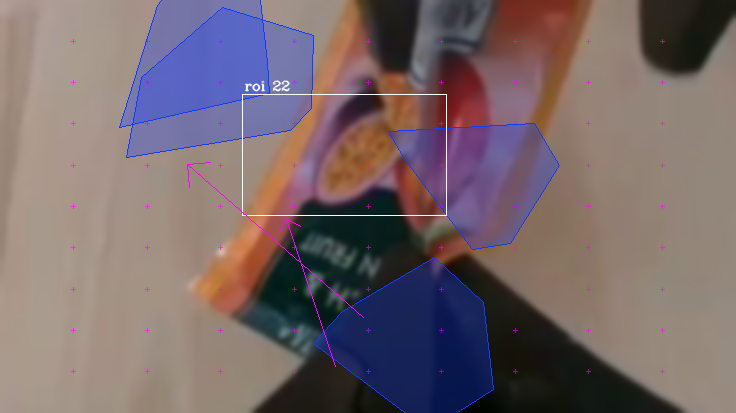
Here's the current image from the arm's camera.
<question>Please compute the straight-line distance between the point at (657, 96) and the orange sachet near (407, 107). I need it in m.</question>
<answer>0.105 m</answer>
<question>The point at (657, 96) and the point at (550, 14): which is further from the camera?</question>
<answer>the point at (657, 96)</answer>
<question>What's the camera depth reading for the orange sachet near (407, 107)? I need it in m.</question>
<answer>0.117 m</answer>
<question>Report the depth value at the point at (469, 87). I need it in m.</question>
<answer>0.107 m</answer>
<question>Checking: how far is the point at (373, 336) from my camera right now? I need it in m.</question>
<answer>0.076 m</answer>
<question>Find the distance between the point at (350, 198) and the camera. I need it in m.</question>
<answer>0.123 m</answer>
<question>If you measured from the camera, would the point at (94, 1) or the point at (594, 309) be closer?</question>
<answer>the point at (594, 309)</answer>
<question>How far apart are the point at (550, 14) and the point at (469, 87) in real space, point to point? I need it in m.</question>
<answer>0.015 m</answer>
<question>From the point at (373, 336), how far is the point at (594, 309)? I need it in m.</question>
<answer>0.109 m</answer>
